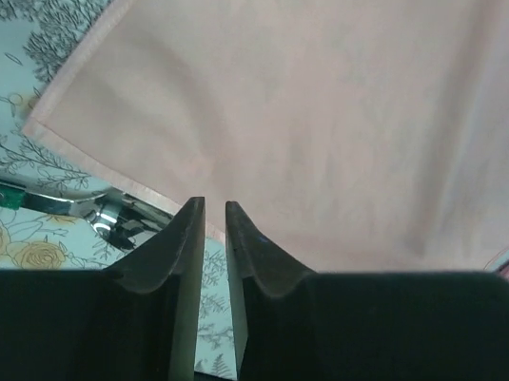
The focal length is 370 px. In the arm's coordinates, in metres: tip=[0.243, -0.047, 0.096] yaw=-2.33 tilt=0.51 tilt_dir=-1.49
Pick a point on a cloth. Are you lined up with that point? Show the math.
Cloth: at (324, 80)
Where the gripper would land: (168, 131)
Gap right in the picture: about 0.098 m
Gap up in the picture: about 0.021 m
Picture right, in the arm's axes = (cos(yaw), sin(yaw)) = (cos(-2.33), sin(-2.33)) = (-0.688, -0.725)
Picture up, in the arm's axes = (-sin(yaw), cos(yaw)) = (0.725, -0.688)
Move = gap right * picture right + gap up * picture up = 0.098 * (-0.688, -0.725) + 0.021 * (0.725, -0.688) = (-0.052, -0.085) m
Target = tip + move = (0.243, -0.047) + (-0.052, -0.085) = (0.191, -0.132) m
Length of the move = sqrt((-0.052)^2 + (-0.085)^2) = 0.100 m
Lined up (within 0.02 m)? 0.100 >= 0.02, so no
